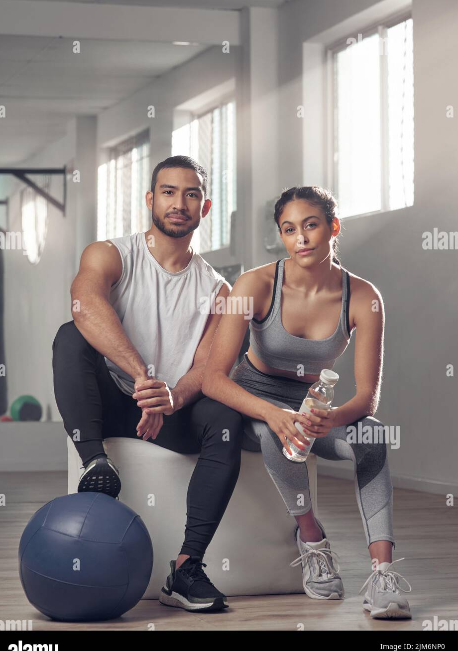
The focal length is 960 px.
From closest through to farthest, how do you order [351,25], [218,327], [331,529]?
[218,327] → [331,529] → [351,25]

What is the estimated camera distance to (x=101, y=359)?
7.67ft

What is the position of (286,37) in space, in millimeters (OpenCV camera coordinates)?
(355, -1793, 6001)

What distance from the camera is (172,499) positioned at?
91.4 inches

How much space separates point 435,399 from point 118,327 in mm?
2605

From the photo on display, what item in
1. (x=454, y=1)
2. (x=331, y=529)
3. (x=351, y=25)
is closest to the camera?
(x=331, y=529)

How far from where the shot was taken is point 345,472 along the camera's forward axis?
17.9ft

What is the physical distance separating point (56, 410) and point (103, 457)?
12.2ft

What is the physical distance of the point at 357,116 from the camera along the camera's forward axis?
5.54 m

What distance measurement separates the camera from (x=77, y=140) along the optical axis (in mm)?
6022

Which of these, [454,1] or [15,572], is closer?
[15,572]

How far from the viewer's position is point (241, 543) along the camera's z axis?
2355 mm

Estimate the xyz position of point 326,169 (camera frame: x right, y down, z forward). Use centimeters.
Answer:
(59, -94, 581)

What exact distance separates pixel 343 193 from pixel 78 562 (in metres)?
4.07

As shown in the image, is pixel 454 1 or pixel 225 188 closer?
pixel 454 1

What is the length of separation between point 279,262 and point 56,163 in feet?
12.6

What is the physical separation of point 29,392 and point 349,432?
393cm

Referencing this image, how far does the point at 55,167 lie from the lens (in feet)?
19.6

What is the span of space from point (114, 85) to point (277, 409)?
4.32 metres

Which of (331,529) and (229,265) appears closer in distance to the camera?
(331,529)

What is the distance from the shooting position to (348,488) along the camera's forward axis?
4877 millimetres

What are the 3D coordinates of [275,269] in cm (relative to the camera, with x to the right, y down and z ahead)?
(12, -14, 242)

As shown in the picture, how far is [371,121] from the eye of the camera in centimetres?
540
